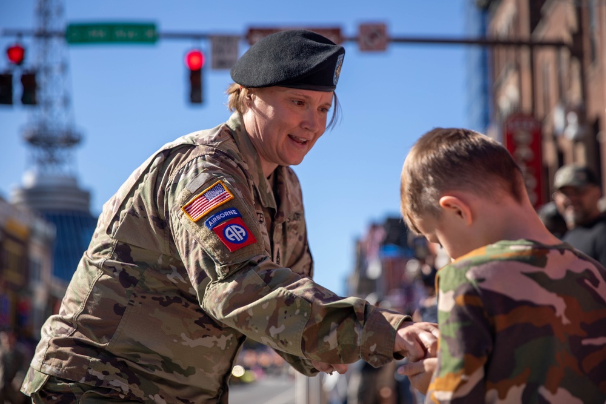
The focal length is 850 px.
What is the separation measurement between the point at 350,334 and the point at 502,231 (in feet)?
1.71

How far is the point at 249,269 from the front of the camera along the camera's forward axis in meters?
2.57

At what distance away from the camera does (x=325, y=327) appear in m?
2.48

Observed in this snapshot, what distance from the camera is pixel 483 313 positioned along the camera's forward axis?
215 cm

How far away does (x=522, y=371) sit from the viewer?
2164mm

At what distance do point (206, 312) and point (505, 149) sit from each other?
1.17 meters

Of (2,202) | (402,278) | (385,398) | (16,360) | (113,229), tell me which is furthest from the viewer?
(402,278)

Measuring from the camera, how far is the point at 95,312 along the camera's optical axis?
2.94m

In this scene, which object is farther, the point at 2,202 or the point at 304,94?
the point at 2,202

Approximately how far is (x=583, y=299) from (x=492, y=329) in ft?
0.90

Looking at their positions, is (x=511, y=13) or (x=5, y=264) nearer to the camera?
(x=511, y=13)

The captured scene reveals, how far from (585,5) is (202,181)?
21.3 m

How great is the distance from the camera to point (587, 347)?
2215 mm

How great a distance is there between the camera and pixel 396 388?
9.70m

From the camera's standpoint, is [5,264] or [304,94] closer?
[304,94]

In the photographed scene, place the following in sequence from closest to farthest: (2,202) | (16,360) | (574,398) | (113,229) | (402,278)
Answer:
(574,398), (113,229), (16,360), (2,202), (402,278)

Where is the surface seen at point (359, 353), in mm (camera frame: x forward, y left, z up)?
(2457, -163, -436)

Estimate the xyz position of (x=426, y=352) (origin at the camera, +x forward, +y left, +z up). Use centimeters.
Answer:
(244, -35, -43)

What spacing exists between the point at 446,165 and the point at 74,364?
1.44 metres

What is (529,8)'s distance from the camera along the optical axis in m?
31.8

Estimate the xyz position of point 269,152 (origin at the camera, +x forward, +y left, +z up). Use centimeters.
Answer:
(324, 13, 19)

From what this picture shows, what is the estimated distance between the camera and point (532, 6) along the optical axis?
31.9 m

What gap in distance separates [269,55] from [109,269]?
936 millimetres
